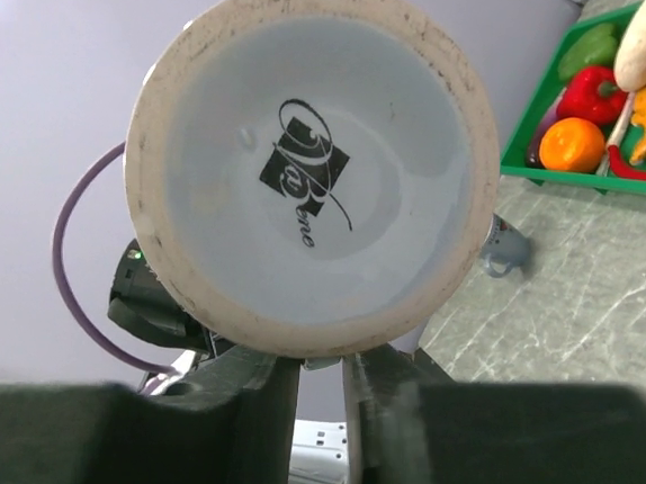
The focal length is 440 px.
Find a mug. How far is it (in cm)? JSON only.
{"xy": [312, 194], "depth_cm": 9.5}
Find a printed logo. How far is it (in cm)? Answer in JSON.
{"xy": [304, 166], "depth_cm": 9.4}
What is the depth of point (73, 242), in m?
0.699
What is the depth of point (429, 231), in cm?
9.5
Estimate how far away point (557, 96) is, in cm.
68.3
